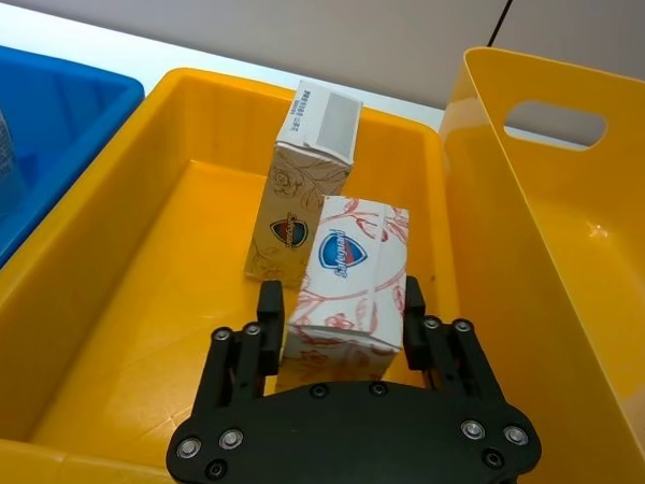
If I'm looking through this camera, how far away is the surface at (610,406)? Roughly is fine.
Roughly 12 centimetres
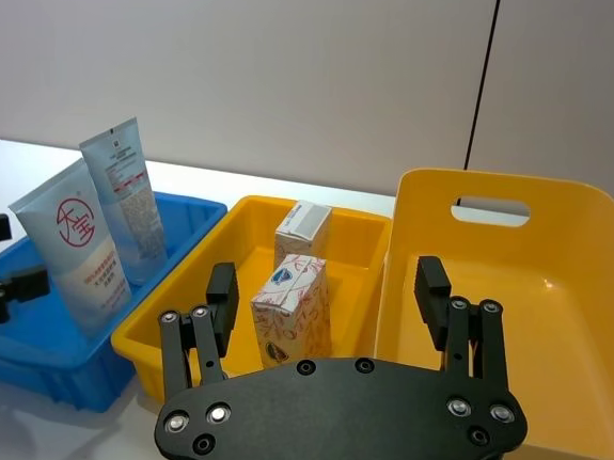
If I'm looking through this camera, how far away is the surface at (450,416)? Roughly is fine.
Roughly 10 centimetres
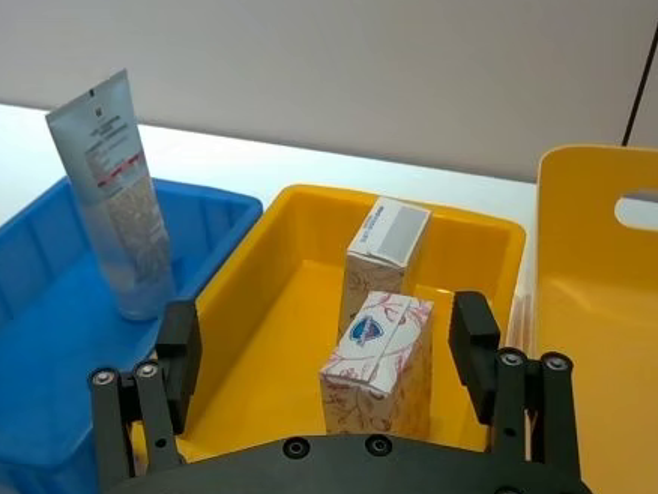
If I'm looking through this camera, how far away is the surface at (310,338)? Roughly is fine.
Roughly 41 centimetres
